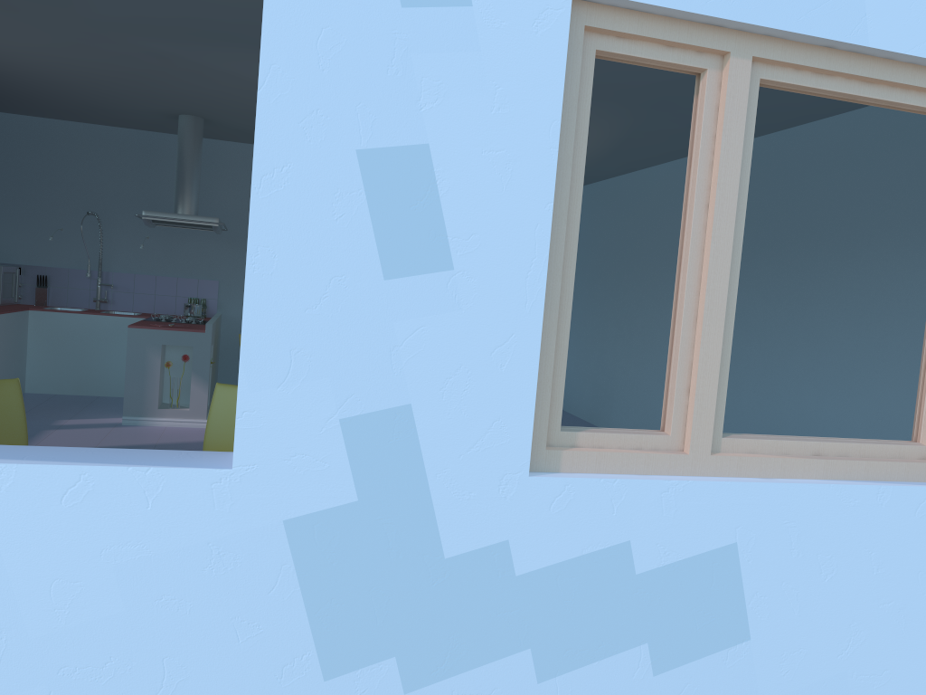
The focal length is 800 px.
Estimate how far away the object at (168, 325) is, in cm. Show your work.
Opposite edges: (149, 325), (187, 326)
Real size ≈ 29.7 cm
Size in pixels = √((187 - 149)² + (326 - 325)²) = 38 px
Depth = focal length × real size / size in pixels = 800 × 29.7 / 38 = 625.3 cm
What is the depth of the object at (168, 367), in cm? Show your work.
Opposite edges: (169, 360), (170, 405)
Real size ≈ 34.2 cm
Size in pixels = √((170 - 169)² + (405 - 360)²) = 45 px
Depth = focal length × real size / size in pixels = 800 × 34.2 / 45 = 608.0 cm
